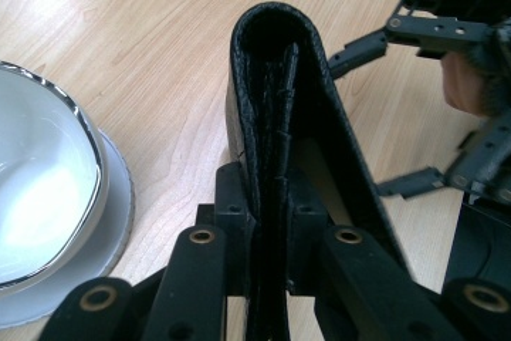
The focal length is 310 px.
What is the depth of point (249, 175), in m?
0.091
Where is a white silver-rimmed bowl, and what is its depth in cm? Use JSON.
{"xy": [17, 175], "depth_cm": 23.3}
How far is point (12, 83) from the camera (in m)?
0.182
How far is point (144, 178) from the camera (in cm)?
26.2
